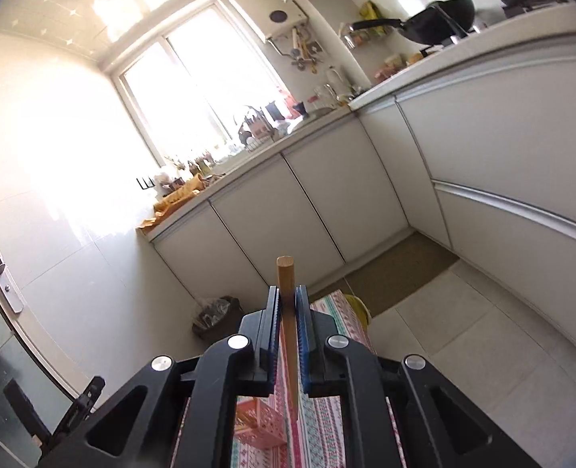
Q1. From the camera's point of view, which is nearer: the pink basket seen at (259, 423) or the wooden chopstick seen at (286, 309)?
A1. The wooden chopstick

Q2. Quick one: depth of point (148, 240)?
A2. Around 111.1 cm

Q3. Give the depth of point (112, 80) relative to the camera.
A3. Around 137.1 cm

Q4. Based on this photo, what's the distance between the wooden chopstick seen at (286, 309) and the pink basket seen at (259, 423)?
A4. Around 34.9 cm

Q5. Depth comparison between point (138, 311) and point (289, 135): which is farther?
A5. Point (289, 135)

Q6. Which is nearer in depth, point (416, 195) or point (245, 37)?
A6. Point (416, 195)

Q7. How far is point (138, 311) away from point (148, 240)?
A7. Around 42.4 cm

